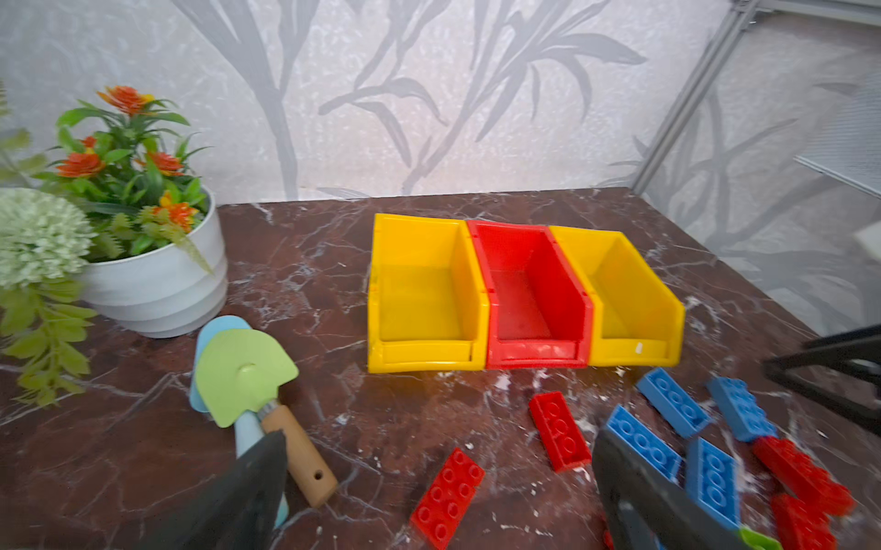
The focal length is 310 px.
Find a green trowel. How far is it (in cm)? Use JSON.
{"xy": [243, 369], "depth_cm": 28.5}
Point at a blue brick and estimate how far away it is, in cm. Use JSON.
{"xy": [674, 404], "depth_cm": 34.3}
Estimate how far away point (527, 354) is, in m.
0.340
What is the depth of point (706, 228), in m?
0.681
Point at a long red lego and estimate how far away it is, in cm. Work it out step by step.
Pixel: (445, 503)
Endpoints: (429, 487), (466, 509)
Size in the image = sqrt((466 - 429)**2 + (509 - 487)**2) = 43 px
Real size ~ 3.3 cm
Distance = focal length * real size / size in the image = 310 * 3.3 / 43 = 23.8 cm
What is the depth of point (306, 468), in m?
0.242
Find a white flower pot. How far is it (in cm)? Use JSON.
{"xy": [154, 291], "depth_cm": 26.5}
